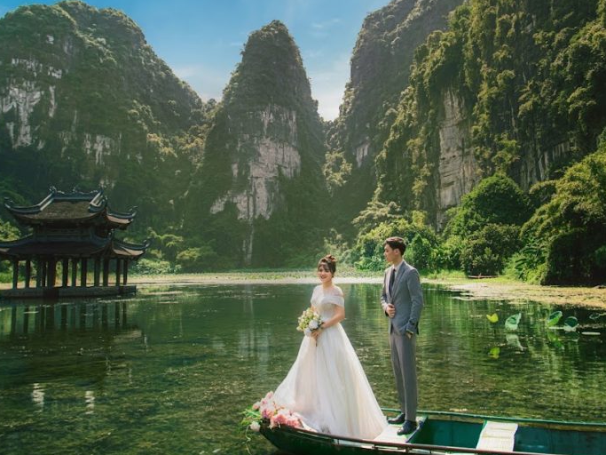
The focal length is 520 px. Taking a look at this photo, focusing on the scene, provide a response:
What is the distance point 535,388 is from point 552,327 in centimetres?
657

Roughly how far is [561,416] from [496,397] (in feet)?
3.43

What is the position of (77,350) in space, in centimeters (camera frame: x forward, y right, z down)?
(1165, -493, 270)

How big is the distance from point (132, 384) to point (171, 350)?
330cm

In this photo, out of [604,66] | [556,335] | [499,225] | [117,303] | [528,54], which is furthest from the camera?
[528,54]

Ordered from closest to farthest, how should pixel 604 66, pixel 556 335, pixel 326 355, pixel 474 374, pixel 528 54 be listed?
pixel 326 355, pixel 474 374, pixel 556 335, pixel 604 66, pixel 528 54

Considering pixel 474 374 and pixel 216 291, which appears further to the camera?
pixel 216 291

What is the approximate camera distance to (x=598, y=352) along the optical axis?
9.36 meters

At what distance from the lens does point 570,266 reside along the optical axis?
27246 mm

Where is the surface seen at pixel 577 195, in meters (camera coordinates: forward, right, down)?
(25.93, 14.02, -1.60)

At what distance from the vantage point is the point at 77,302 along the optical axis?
26520mm

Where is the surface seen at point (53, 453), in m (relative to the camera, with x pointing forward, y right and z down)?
(5.07, -2.37, 2.15)

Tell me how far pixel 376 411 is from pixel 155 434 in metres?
2.41

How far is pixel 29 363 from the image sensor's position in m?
10.2

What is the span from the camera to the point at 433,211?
73606 millimetres

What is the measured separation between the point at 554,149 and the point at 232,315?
36845 millimetres

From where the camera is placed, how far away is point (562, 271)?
1090 inches

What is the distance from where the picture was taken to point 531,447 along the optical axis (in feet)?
14.0

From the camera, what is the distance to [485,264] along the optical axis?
4188 centimetres

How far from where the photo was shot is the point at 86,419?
6.21 meters

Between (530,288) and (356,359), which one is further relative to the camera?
(530,288)

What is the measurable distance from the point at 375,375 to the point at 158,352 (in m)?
5.18

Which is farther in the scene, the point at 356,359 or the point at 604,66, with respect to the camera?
the point at 604,66
